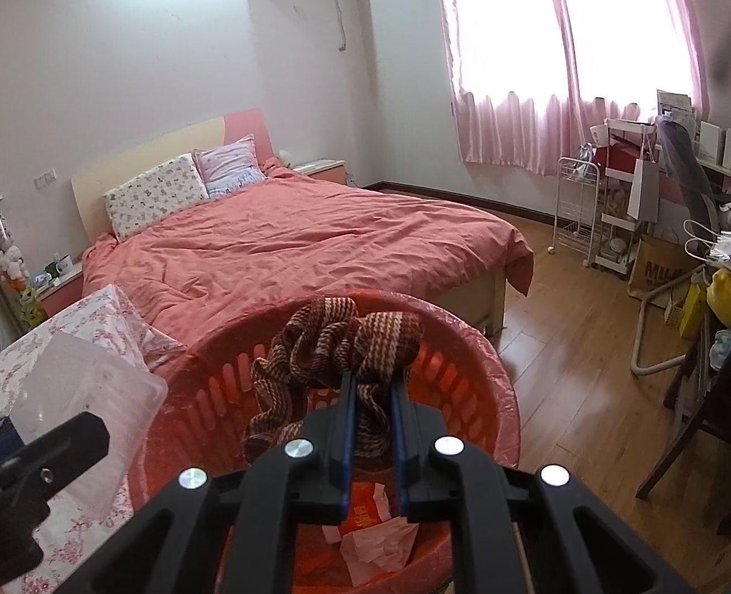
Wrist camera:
Can you tell how far the white cart located at <583, 214> is from the camera in metres? A rough figure will do. Use a full sentence.

The depth of the white cart located at <583, 214> is 1.8 m.

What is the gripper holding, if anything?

It is holding a bunched-up piece of brown and cream patterned fabric.

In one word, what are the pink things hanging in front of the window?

Curtains

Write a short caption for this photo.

Robot gripper tidying up in a bedroom

